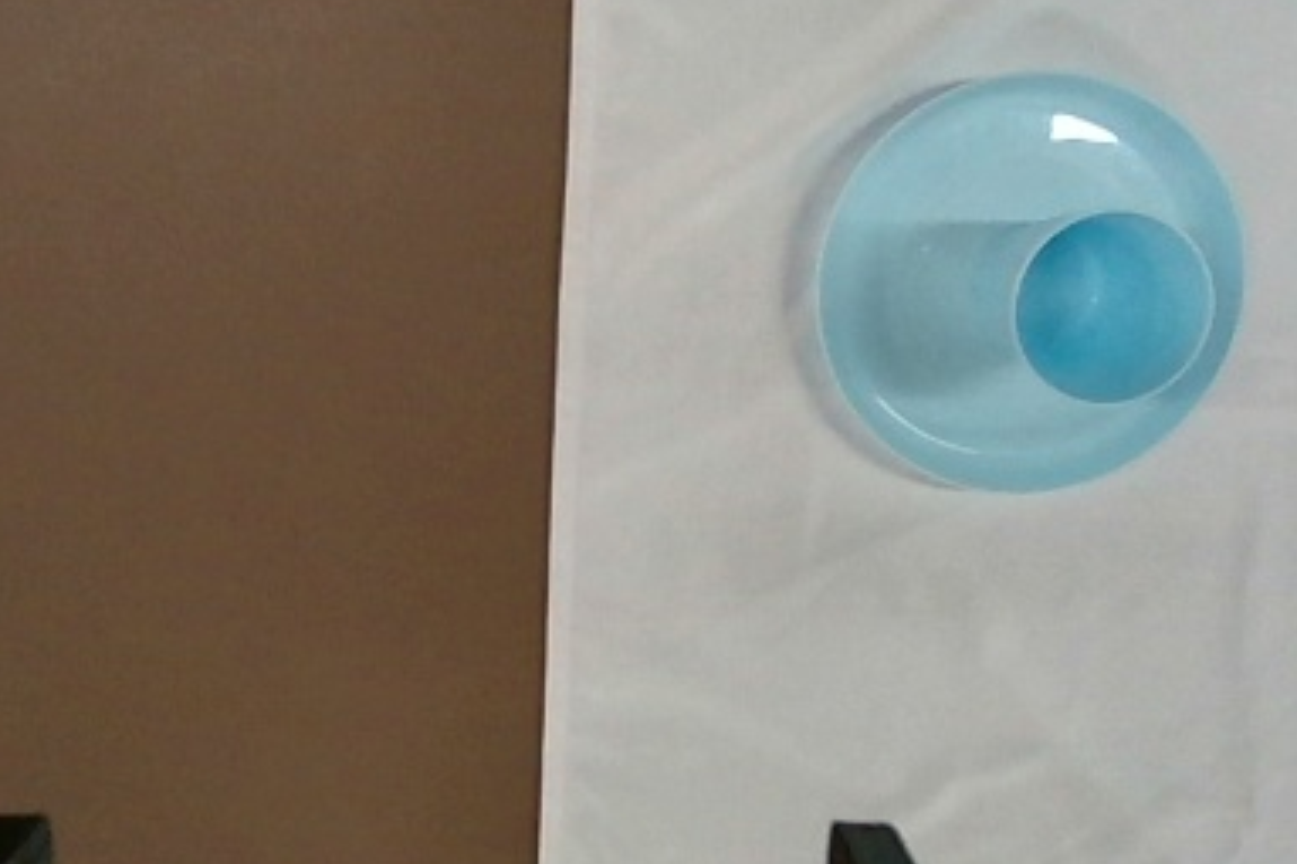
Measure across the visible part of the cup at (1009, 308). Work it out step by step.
Physical span ~ 13.4 cm
Opposite edges: (878, 308), (1214, 308)
Apparent span = 1214 - 878 = 336 px
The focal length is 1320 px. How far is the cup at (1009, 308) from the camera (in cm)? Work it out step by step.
Distance from the camera = focal length * physical span / apparent span = 1320 * 13.4 / 336 = 52.6 cm
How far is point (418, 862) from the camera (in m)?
0.657
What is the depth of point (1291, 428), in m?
0.592
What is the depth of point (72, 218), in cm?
60.4
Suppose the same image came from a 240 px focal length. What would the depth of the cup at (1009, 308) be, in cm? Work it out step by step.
Distance from the camera = focal length * physical span / apparent span = 240 * 13.4 / 336 = 9.6 cm
